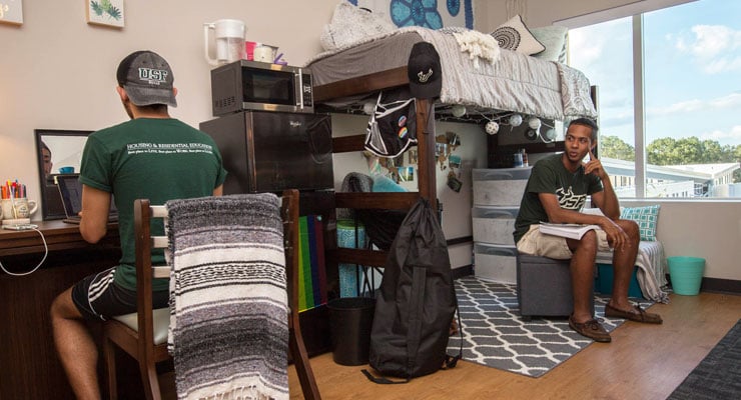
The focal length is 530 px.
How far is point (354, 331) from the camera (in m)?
2.58
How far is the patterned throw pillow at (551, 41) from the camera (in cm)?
393.2
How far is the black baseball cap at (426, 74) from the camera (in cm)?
257.0
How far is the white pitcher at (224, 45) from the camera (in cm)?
271.9
